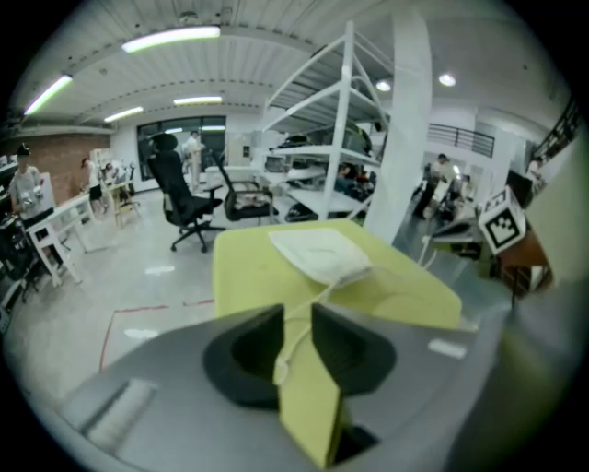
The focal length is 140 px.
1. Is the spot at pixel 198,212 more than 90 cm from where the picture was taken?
yes
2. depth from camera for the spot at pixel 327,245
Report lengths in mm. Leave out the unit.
438
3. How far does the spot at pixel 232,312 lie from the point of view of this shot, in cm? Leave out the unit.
22.6
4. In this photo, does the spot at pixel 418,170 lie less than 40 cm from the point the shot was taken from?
no
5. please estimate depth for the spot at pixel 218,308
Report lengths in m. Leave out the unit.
0.229
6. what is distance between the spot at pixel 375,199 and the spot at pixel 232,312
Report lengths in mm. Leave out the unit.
1172
